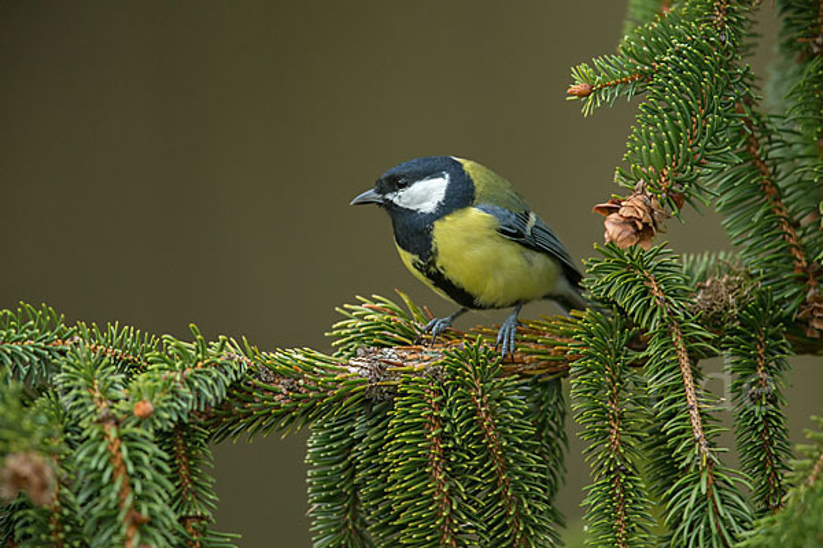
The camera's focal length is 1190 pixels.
Any idea how wide the bird is? Reply in plain English.
Answer:
The true width of the bird is 0.06 metres.
Give the depth of the bird relative to the camera. Reply in plain English.
Answer:
As far as I can tell, the bird is 0.43 metres from the camera.
